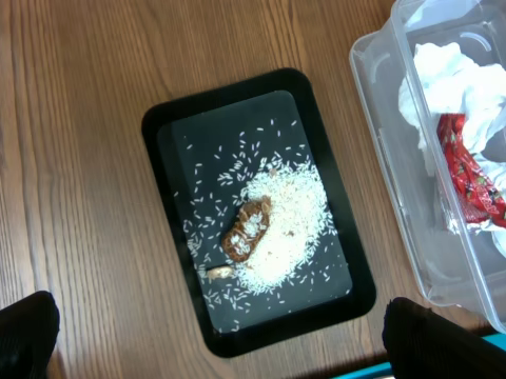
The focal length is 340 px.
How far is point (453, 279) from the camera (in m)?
0.384
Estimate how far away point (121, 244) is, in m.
0.390
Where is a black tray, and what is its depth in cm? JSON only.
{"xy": [198, 122], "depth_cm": 39.6}
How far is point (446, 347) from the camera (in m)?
0.071
